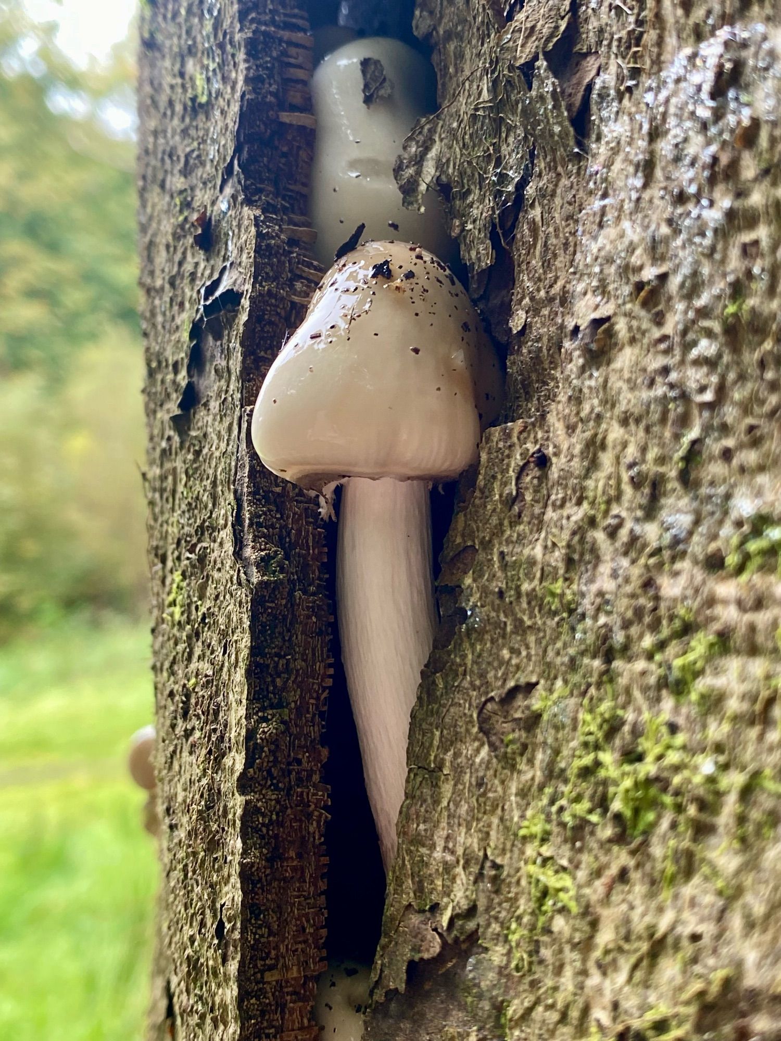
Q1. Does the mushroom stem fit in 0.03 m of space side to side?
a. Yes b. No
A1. a. Yes

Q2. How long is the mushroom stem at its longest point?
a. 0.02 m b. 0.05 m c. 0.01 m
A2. b. 0.05 m

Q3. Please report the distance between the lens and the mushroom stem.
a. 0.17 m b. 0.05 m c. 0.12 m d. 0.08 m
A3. c. 0.12 m

